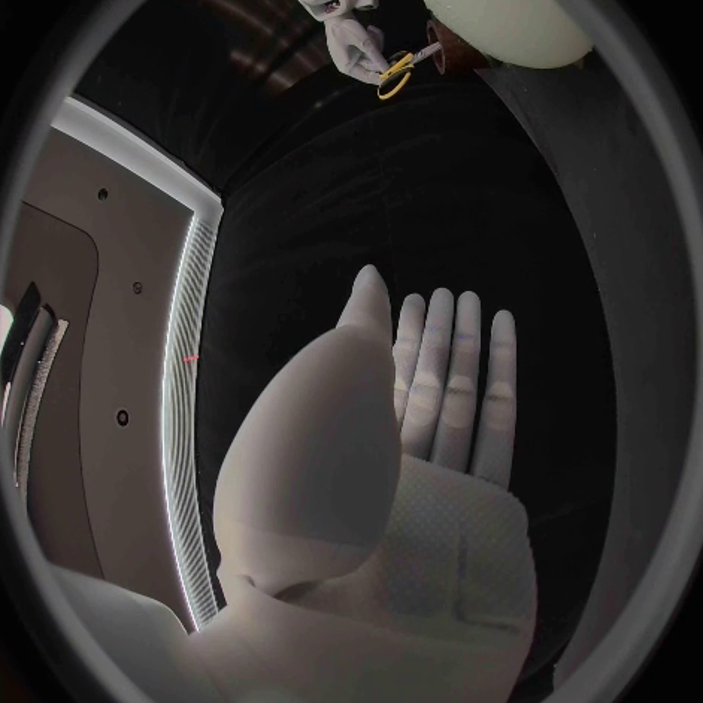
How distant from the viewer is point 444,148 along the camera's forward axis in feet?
1.767

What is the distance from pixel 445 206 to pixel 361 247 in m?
0.293

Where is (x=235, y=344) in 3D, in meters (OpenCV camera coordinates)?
(-0.595, -0.031, 0.942)

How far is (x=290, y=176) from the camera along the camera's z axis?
0.908m

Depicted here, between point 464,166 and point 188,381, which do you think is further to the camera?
point 188,381

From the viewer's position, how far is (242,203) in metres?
1.133

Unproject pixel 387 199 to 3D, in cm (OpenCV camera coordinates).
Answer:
(12.4, -42.3, 62.6)

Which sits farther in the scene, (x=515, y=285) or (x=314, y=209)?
(x=314, y=209)

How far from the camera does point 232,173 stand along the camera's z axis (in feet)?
3.765

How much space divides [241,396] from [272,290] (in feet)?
1.395

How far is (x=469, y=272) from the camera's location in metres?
0.483

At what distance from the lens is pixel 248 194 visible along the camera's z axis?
111.0 cm

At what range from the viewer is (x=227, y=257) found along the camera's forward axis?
3.662ft

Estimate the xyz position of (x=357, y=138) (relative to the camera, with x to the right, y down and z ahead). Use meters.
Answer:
(0.026, -0.771, 0.725)

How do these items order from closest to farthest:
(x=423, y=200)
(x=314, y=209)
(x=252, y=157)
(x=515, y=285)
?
(x=515, y=285) < (x=423, y=200) < (x=314, y=209) < (x=252, y=157)

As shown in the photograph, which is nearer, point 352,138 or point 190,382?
point 352,138

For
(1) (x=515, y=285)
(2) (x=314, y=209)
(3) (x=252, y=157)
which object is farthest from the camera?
(3) (x=252, y=157)

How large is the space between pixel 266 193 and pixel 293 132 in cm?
36.3

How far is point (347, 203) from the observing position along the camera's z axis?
2.318 feet

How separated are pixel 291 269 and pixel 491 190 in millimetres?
768

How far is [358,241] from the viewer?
66.2cm

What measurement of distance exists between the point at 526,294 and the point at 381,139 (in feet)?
2.369

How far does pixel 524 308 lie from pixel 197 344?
1675 millimetres
